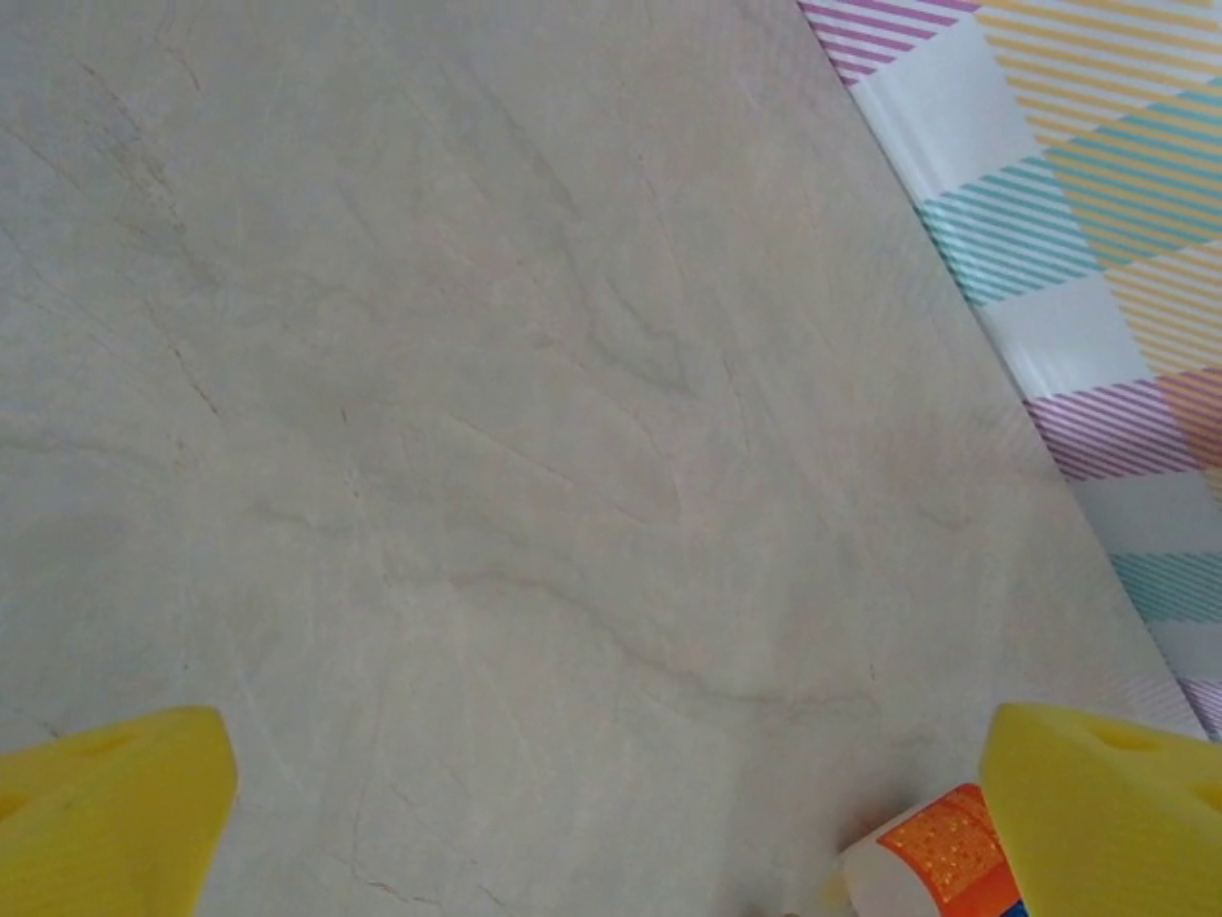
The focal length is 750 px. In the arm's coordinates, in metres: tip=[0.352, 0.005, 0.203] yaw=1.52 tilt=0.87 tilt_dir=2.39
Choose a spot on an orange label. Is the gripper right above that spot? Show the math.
Orange label: pixel (948, 845)
Where the gripper would land: (254, 650)
Error right in the image ≈ 0.301 m
Error up in the image ≈ -0.105 m
Image right, in the arm's axes = (cos(yaw), sin(yaw)) = (cos(1.52), sin(1.52)) = (0.051, 0.999)
Image up, in the arm's axes = (-sin(yaw), cos(yaw)) = (-0.999, 0.051)
Move = error right × image right + error up × image up = 0.301 × (0.051, 0.999) + (-0.105) × (-0.999, 0.051) = (0.120, 0.295) m
Target = tip + move = (0.352, 0.005) + (0.120, 0.295) = (0.472, 0.300) m
Distance to move = √(0.120² + 0.295²) = 0.318 m
Lined up (within 0.02 m)? 0.318 ≥ 0.02, so no
